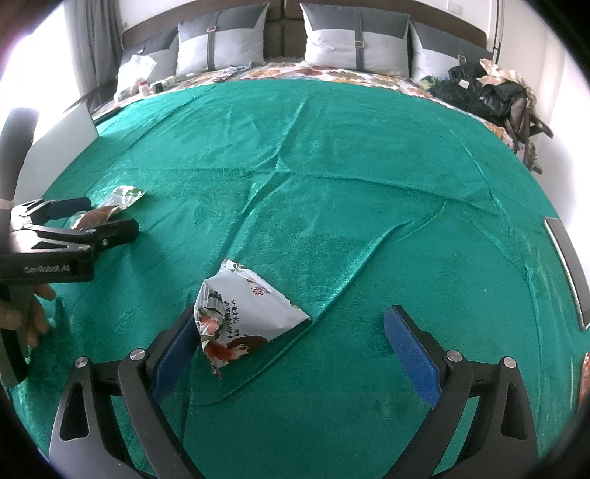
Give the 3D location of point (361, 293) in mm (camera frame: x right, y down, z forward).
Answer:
(41, 30, 128)

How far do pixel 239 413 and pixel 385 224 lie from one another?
155mm

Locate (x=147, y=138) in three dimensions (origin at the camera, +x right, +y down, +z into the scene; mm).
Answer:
(-219, -158, 265)

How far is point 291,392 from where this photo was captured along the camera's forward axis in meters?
0.096

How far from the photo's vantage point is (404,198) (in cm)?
17.7

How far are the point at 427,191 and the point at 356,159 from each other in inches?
3.05

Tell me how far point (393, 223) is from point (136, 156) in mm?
311

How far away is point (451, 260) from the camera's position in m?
0.140

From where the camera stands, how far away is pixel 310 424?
3.36 inches

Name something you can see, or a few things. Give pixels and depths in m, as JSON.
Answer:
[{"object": "crumpled white printed snack packet", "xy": [245, 317], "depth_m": 0.102}, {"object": "green bedspread", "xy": [332, 155], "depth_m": 0.213}]

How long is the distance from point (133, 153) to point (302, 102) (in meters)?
0.261

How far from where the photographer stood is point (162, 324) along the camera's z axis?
11.5 cm

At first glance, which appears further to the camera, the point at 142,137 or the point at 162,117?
the point at 162,117

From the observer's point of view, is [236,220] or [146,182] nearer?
[236,220]

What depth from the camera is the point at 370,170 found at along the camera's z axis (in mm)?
199

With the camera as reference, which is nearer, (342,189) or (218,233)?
(218,233)

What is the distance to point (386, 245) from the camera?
0.148 meters

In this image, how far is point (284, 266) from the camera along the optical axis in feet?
0.459
